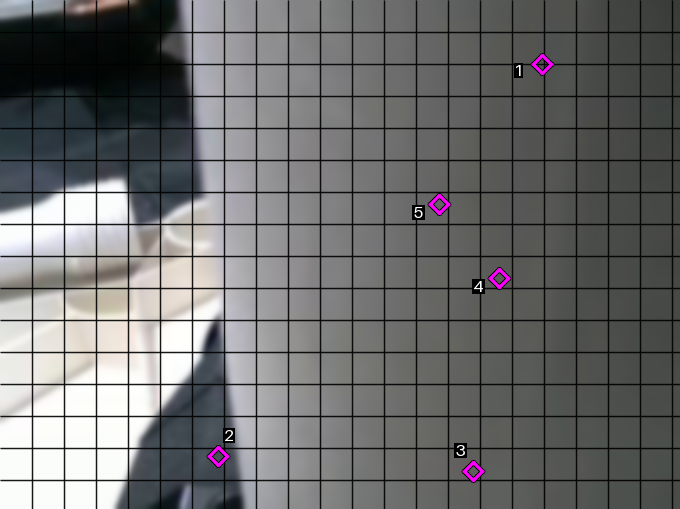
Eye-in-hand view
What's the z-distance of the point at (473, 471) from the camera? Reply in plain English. The depth of the point at (473, 471) is 5.6 centimetres.
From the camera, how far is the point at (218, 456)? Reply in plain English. The range from the camera to the point at (218, 456) is 6.8 centimetres.
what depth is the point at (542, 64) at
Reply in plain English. The estimated depth of the point at (542, 64) from the camera is 4.1 centimetres.
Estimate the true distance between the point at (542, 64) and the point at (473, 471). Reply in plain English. A string stretched from the point at (542, 64) to the point at (473, 471) would measure 3.2 centimetres.
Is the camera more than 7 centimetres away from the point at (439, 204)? nope
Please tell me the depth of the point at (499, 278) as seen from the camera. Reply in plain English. Relative to the camera, the point at (499, 278) sits at a depth of 4.7 centimetres.
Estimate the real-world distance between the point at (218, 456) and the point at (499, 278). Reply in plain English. The vector from the point at (218, 456) to the point at (499, 278) has a length of 3.5 centimetres.
